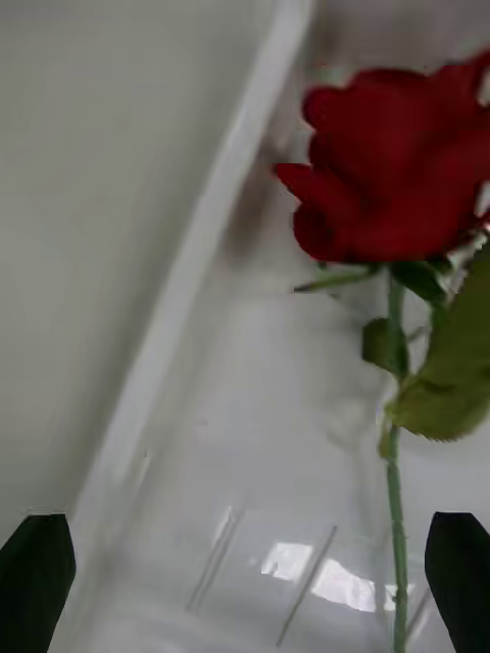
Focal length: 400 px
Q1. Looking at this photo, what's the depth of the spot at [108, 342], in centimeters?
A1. 19.7 centimeters

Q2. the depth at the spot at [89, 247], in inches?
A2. 7.5 inches

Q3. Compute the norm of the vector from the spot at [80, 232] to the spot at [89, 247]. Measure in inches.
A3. 0.3 inches

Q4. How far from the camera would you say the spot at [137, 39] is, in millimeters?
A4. 181 millimeters

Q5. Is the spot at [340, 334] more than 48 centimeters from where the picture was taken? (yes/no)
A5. no

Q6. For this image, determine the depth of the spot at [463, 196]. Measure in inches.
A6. 4.7 inches

